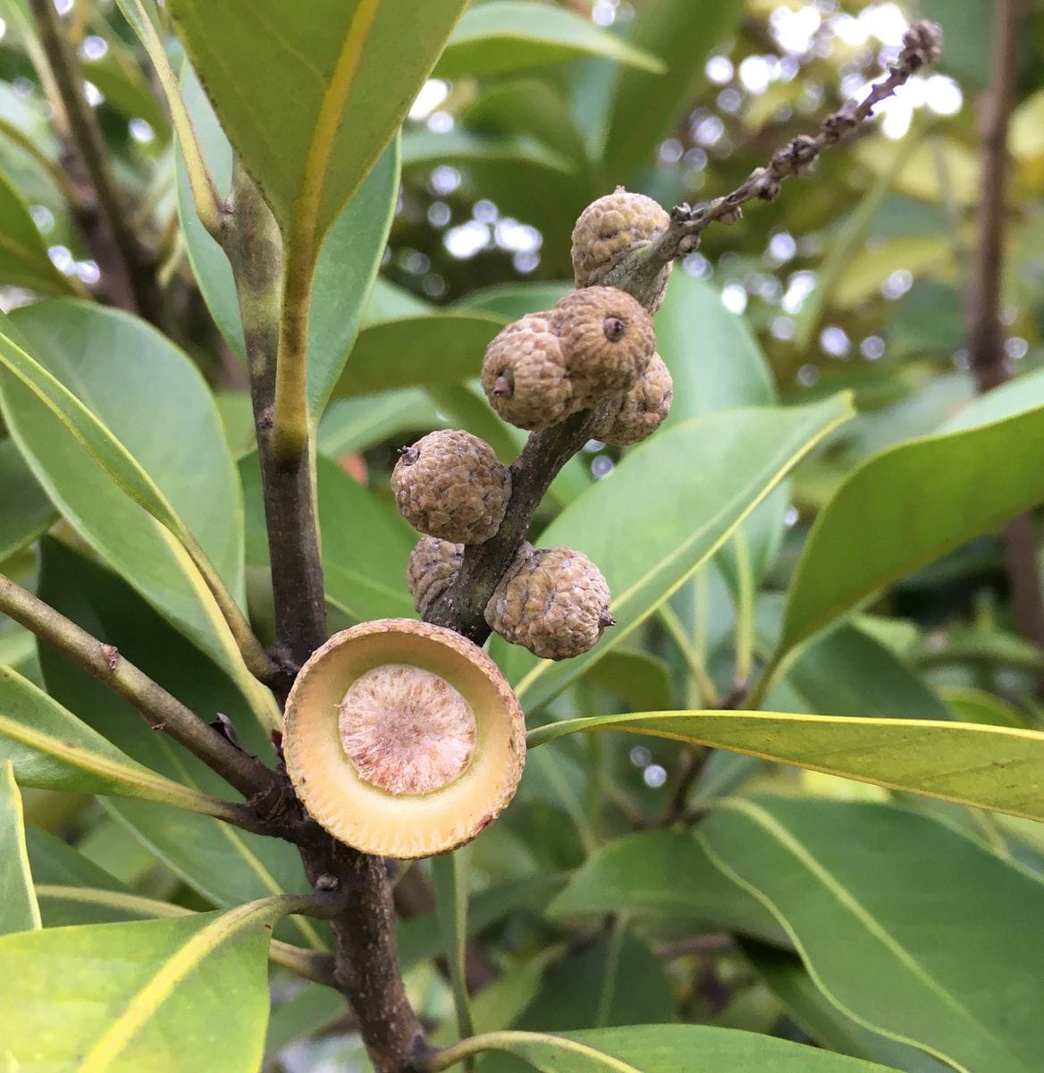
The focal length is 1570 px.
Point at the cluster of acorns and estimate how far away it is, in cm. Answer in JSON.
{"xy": [534, 401], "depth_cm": 13.9}
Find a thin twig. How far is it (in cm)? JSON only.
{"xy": [644, 288], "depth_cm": 14.2}
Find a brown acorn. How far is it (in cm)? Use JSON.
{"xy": [403, 737], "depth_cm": 15.0}
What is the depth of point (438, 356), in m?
0.219
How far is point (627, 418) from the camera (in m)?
0.150
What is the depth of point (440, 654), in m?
0.147
